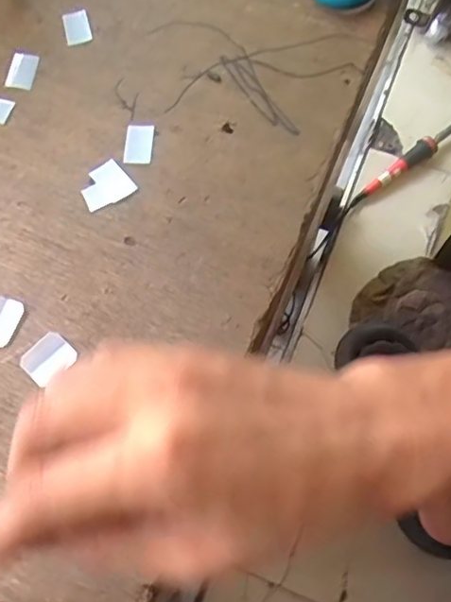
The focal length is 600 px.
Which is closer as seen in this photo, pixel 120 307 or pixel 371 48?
pixel 120 307

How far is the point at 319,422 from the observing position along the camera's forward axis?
211 millimetres

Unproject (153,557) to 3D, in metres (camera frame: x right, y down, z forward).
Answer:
(-0.024, 0.086, 0.205)

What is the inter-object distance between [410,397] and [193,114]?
204 mm

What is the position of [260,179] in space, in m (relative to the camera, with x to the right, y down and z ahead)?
(0.019, -0.068, 0.329)

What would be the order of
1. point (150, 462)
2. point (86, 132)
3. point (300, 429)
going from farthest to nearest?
1. point (86, 132)
2. point (300, 429)
3. point (150, 462)

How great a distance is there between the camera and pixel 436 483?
8.54 inches

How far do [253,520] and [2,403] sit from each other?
0.15 m

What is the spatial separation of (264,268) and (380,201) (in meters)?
0.59

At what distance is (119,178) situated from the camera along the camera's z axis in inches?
12.93

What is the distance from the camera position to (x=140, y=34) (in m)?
0.36

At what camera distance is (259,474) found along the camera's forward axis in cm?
19.3

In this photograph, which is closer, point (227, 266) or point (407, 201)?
point (227, 266)

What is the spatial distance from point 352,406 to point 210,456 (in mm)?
61

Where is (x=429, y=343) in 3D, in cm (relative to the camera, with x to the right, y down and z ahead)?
(26.6, 5.5, 78.6)

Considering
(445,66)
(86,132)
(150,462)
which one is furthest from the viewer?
(445,66)

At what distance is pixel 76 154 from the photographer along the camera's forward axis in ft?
1.10

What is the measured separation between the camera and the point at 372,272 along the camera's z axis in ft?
2.73

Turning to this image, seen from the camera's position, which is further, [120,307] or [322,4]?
[322,4]

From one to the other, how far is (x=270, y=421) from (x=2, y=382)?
0.516 ft

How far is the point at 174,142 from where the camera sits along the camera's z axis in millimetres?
336

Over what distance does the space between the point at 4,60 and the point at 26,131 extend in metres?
0.06

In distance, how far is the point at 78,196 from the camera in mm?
327
